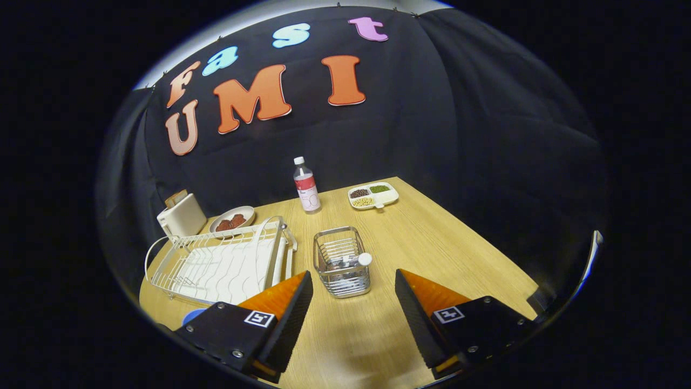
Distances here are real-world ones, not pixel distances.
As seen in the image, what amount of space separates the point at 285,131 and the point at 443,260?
2.293ft

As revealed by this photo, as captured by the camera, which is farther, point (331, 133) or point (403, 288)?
point (331, 133)

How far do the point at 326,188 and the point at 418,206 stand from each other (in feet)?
1.346

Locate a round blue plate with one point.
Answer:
(193, 315)

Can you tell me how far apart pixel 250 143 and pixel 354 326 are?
0.753 m

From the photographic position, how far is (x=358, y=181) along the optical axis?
756mm

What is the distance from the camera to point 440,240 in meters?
0.321

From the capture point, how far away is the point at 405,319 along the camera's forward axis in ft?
0.593

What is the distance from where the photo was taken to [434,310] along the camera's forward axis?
72 mm

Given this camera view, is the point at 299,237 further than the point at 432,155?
No

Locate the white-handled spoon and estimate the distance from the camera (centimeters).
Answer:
[360,260], 21.5 centimeters

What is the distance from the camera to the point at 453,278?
0.226m

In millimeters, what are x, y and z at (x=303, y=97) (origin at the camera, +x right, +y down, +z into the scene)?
(-184, -467, 558)

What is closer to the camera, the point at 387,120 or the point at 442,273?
the point at 442,273

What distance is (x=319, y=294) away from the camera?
0.819 ft

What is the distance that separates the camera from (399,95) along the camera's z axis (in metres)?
0.606

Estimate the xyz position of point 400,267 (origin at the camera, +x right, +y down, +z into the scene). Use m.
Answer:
(0.088, 0.130, 0.281)

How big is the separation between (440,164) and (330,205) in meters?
0.554

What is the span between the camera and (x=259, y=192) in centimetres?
70.4
